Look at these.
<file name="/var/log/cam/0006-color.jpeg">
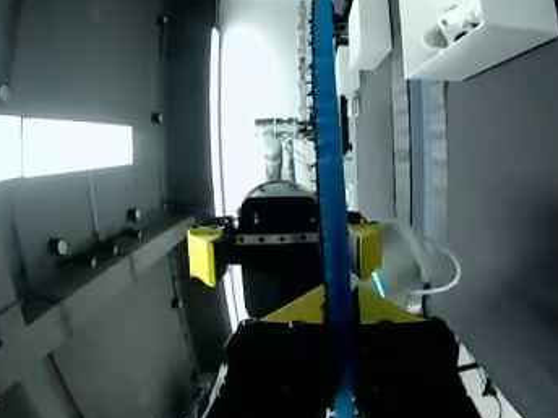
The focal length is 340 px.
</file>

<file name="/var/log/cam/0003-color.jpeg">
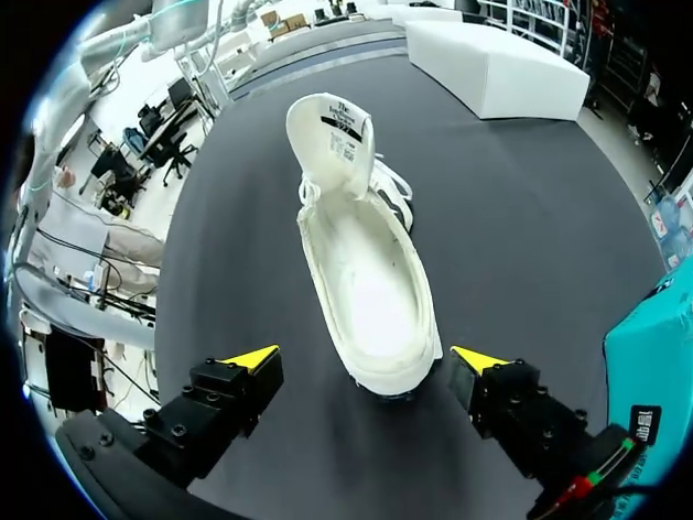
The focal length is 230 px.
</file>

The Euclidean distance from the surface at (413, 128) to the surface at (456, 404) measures 0.39 metres.
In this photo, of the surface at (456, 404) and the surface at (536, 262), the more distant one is the surface at (536, 262).
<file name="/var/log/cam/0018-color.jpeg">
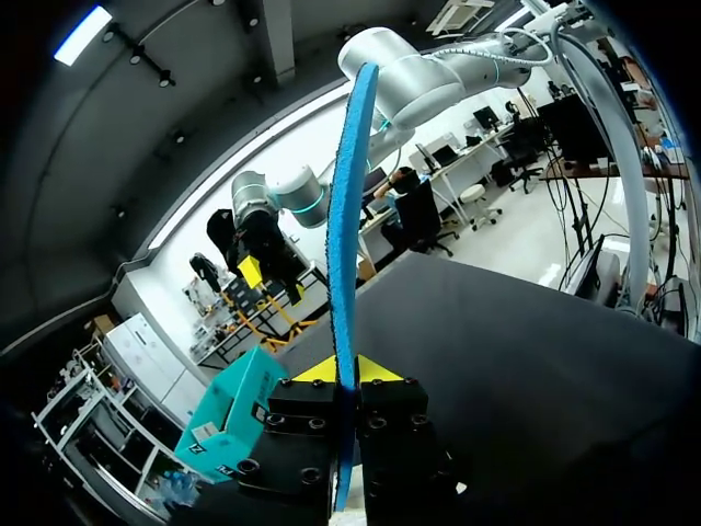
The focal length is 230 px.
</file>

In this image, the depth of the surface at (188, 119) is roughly 2.03 metres.
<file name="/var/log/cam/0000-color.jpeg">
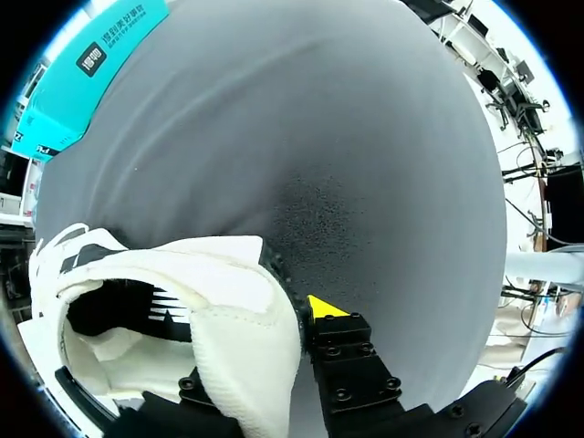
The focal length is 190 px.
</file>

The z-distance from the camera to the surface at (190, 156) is 0.14 metres.
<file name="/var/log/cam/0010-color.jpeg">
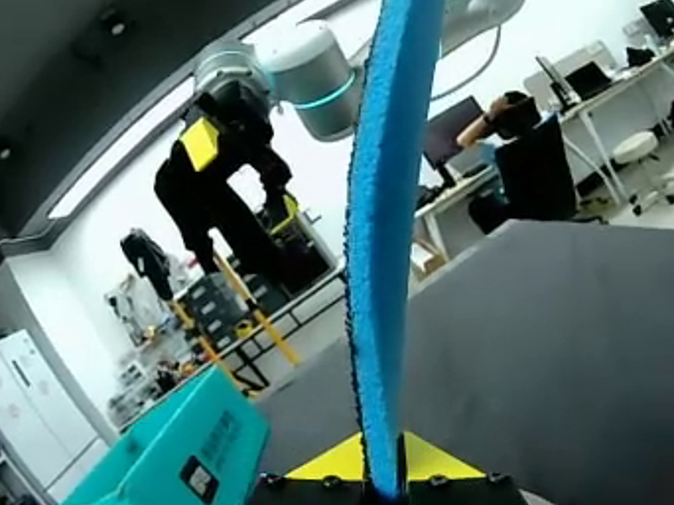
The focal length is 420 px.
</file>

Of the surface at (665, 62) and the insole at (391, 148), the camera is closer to the insole at (391, 148).
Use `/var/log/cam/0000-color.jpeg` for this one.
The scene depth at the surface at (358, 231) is 0.14 metres.
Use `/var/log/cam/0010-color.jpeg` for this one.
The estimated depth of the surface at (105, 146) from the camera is 2.87 metres.
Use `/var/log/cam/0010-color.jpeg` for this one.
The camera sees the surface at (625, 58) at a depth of 2.97 metres.
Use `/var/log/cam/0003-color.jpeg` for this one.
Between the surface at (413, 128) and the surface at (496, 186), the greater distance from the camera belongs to the surface at (413, 128).
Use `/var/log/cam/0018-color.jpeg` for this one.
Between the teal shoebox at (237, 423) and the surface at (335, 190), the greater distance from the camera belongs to the teal shoebox at (237, 423).
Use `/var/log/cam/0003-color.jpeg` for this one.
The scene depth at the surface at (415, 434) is 0.17 metres.
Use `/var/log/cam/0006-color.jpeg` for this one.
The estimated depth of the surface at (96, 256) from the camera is 2.99 metres.
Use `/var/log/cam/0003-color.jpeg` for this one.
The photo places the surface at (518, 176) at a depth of 0.24 metres.
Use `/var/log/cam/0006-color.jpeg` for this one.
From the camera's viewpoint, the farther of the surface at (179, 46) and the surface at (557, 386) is the surface at (179, 46).
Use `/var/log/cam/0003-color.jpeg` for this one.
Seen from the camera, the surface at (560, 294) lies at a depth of 0.17 metres.
